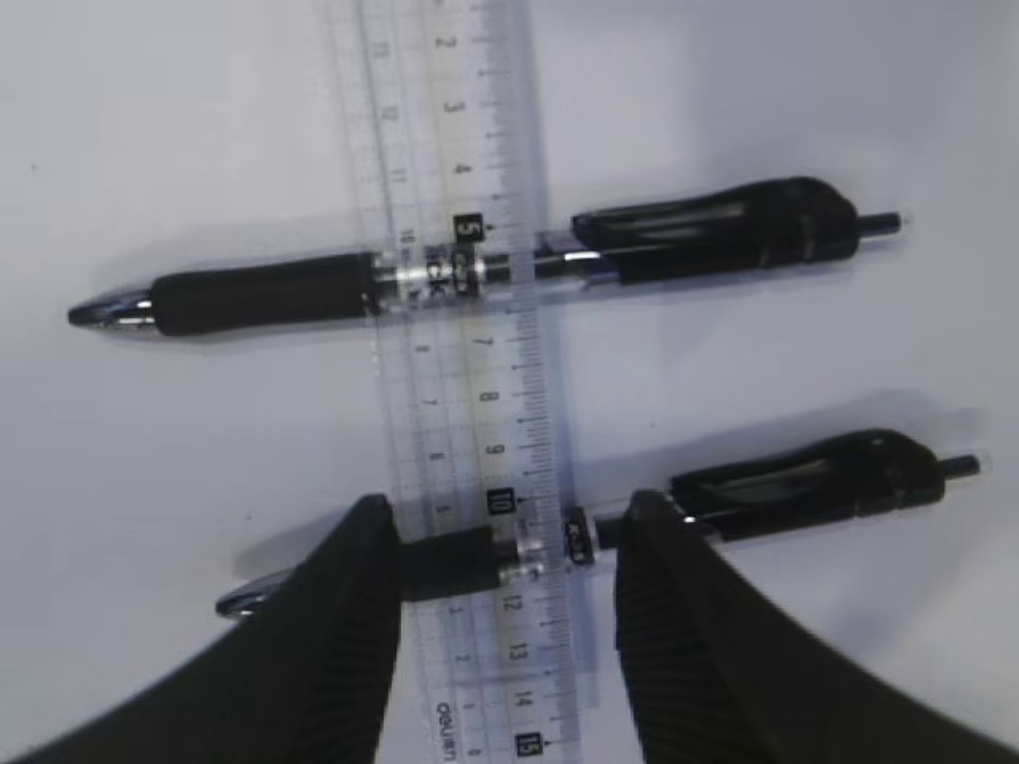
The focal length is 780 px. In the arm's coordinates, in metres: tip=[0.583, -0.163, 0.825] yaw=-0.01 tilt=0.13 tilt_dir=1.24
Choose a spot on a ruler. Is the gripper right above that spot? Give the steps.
Ruler: pixel (460, 365)
Where the gripper would land: (497, 453)
Error right in the image ≈ -0.006 m
Error up in the image ≈ 0.016 m
Image right, in the arm's axes = (cos(yaw), sin(yaw)) = (cos(-0.01), sin(-0.01)) = (1.000, -0.010)
Image up, in the arm's axes = (-sin(yaw), cos(yaw)) = (0.010, 1.000)
Move = error right × image right + error up × image up = -0.006 × (1.000, -0.010) + 0.016 × (0.010, 1.000) = (-0.006, 0.016) m
Target = tip + move = (0.583, -0.163) + (-0.006, 0.016) = (0.577, -0.147) m
Length of the move = √((-0.006)² + 0.016²) = 0.017 m
Lined up (within 0.02 m)? 0.017 < 0.02, so yes
